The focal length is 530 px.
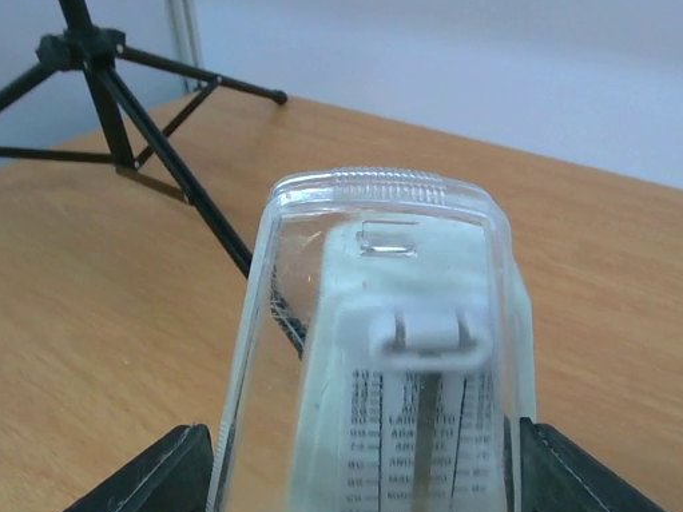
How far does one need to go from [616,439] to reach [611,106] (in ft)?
1.201

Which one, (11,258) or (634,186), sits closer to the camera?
(11,258)

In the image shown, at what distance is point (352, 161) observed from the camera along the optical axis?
23.17 inches

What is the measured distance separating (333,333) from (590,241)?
424 mm

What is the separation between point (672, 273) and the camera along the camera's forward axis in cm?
41.1

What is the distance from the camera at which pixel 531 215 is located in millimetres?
486

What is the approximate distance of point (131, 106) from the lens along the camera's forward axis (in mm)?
405

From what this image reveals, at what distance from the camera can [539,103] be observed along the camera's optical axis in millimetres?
565

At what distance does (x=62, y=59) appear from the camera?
404mm

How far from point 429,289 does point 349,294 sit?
1.3cm

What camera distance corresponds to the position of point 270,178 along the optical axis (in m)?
0.555

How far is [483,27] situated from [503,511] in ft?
1.836

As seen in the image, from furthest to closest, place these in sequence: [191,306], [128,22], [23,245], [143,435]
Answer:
1. [128,22]
2. [23,245]
3. [191,306]
4. [143,435]

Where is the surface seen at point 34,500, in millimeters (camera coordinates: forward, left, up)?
(270, 158, -126)

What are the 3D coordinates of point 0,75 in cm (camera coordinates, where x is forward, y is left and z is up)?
(62.4, 39.6, 21.0)

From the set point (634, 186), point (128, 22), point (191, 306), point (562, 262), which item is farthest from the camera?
point (128, 22)

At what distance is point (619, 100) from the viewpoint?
51.8cm

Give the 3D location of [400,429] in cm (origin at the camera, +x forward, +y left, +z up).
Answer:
(9.1, -1.0, -3.0)

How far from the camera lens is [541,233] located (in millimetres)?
462

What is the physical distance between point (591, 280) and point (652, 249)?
0.080 metres

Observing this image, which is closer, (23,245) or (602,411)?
(602,411)

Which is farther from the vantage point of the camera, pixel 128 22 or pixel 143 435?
pixel 128 22

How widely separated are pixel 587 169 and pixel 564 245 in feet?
0.529
